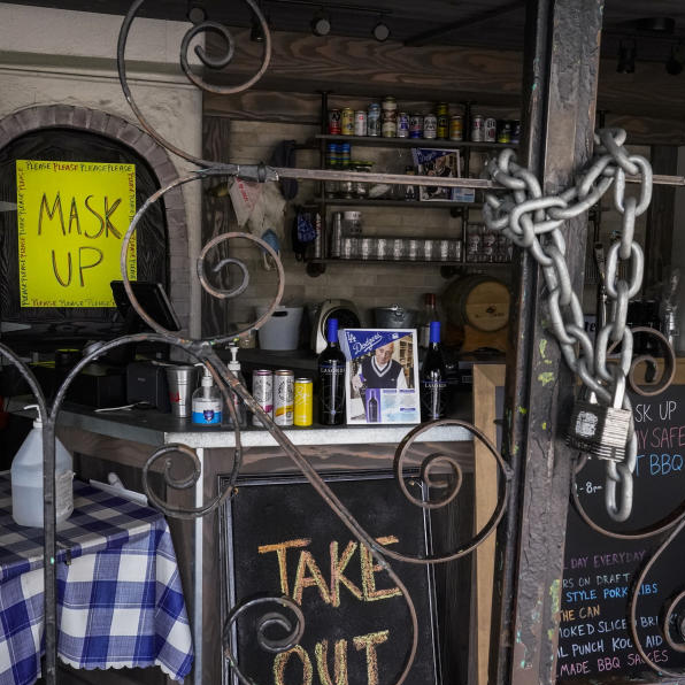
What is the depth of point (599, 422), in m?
0.786
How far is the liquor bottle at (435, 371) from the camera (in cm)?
263.5
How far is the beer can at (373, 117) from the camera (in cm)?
532.0
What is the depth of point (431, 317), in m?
5.527
